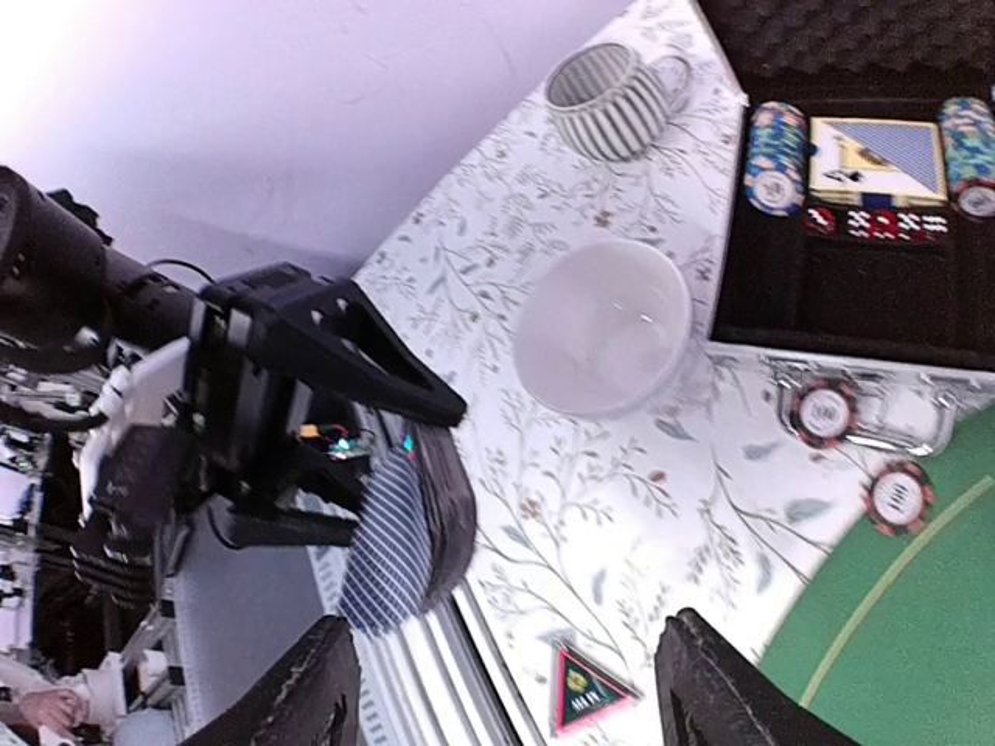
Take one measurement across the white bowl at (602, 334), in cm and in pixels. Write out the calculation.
Physical size ≈ 11.3 cm
Opposite edges: (563, 412), (646, 246)
Size in pixels = √((646 − 563)² + (412 − 246)²) = 186 px
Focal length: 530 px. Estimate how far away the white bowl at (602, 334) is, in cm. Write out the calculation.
Depth = focal length × physical size ÷ size in pixels = 530 × 11.3 ÷ 186 = 32.2 cm
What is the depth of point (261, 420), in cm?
18.9
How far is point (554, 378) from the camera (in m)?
0.34
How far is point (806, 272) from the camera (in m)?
0.29
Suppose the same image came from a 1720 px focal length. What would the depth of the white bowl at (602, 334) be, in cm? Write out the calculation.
Depth = focal length × physical size ÷ size in pixels = 1720 × 11.3 ÷ 186 = 104.5 cm
